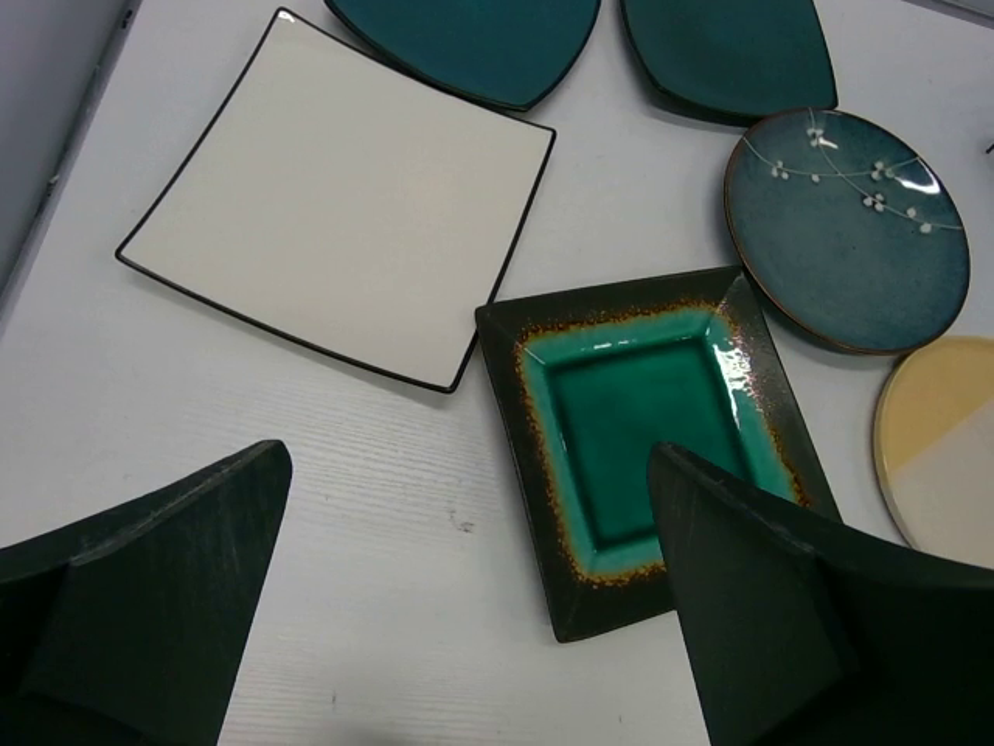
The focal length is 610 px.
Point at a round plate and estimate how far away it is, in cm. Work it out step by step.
Location: (847, 229)
Edges: (748, 131), (945, 328)
Apparent size = √((945 - 748)² + (328 - 131)²) = 279 px
Actual size ≈ 20.6 cm
Depth = focal length × actual size / apparent size = 610 × 20.6 / 279 = 45.0 cm
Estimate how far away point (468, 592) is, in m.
0.36
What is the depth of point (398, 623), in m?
0.35
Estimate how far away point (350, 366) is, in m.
0.38
